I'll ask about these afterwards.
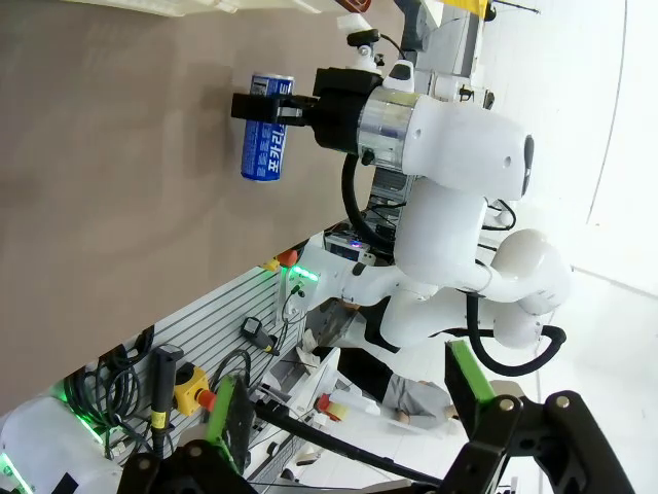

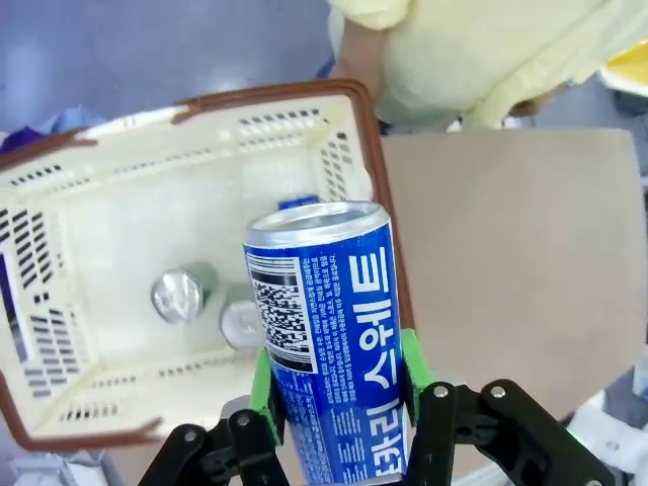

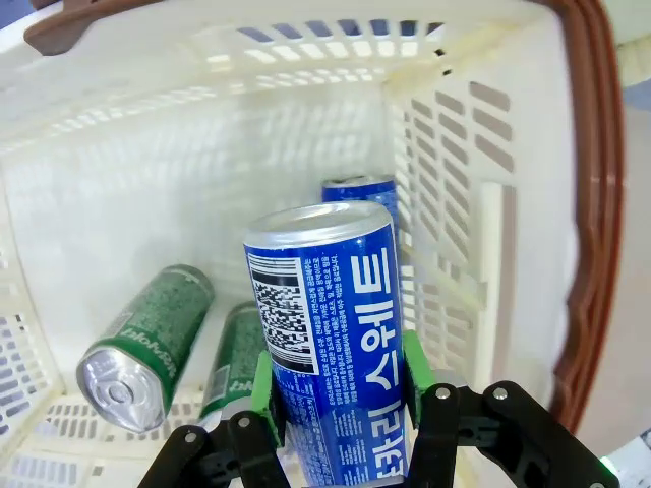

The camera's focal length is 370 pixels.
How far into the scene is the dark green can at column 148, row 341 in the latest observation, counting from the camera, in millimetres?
I'd say 174 millimetres.

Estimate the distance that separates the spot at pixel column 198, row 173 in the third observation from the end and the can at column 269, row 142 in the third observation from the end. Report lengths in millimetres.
Estimated: 95 millimetres.

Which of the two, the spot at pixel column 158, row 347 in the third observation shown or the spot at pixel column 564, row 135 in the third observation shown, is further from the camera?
Probably the spot at pixel column 158, row 347 in the third observation shown.

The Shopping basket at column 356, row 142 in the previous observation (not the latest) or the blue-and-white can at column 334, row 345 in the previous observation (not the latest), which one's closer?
Should be the blue-and-white can.

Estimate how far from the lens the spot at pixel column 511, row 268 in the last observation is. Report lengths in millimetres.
Approximately 136 millimetres.

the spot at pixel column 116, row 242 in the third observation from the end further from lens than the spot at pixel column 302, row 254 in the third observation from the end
no

